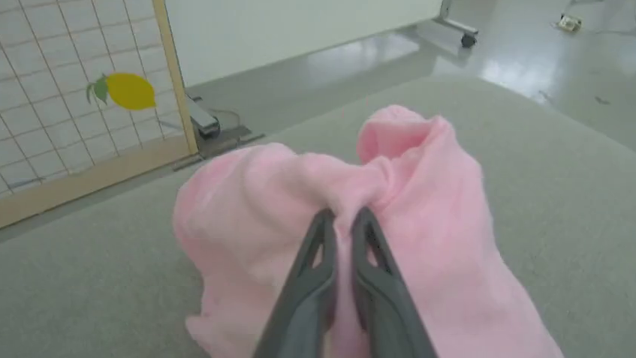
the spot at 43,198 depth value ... 74 cm
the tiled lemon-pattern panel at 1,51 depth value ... 57 cm
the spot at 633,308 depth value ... 25 cm
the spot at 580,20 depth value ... 172 cm
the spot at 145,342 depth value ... 22 cm
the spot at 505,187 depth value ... 34 cm
